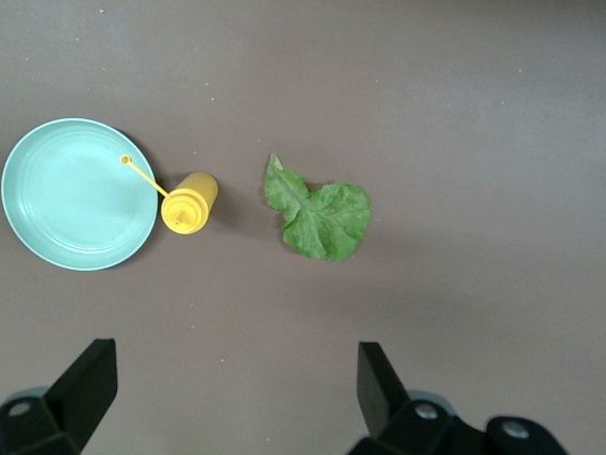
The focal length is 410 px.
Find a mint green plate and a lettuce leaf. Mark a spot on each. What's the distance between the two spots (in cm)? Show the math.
Mint green plate: at (77, 205), depth ≈ 54.7 cm
Lettuce leaf: at (327, 220), depth ≈ 55.7 cm
Difference in the image plane ≈ 33.5 cm
Depth difference = 55.7 - 54.7 = 1.0 cm
Straight-line distance = sqrt(difference in the image plane^2 + depth difference^2) = sqrt(33.5^2 + 1.0^2) = 33.5 cm
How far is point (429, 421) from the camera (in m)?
0.100
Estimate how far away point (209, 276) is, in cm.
57.9
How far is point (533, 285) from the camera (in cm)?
59.7
